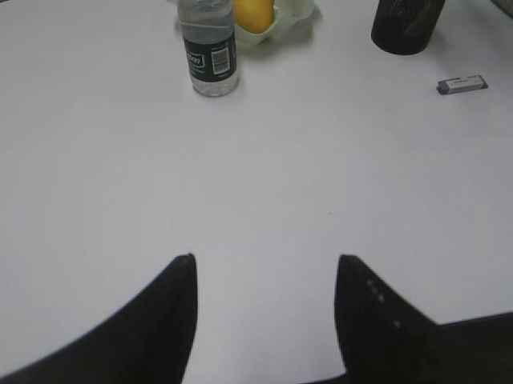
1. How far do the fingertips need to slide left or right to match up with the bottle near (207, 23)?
Seen from the wrist camera, the bottle near (207, 23) is offset from the fingertips by 56 mm left.
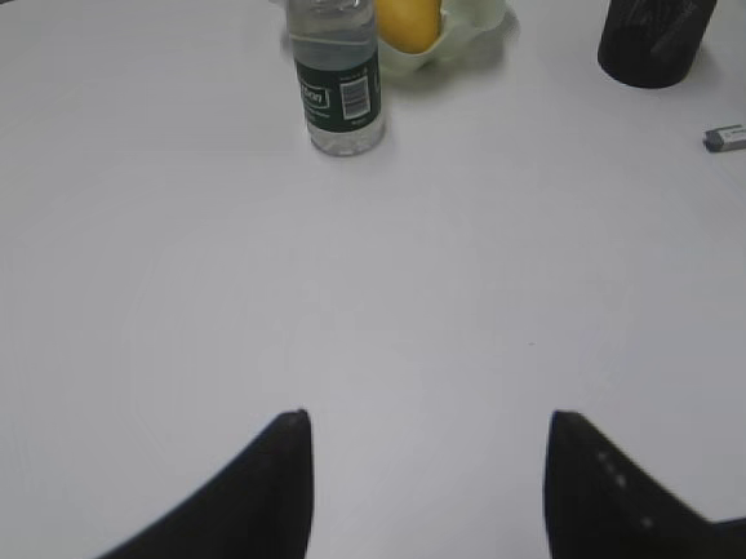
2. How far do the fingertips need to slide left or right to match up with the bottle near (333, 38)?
Seen from the wrist camera, the bottle near (333, 38) is offset from the fingertips by 56 mm left.
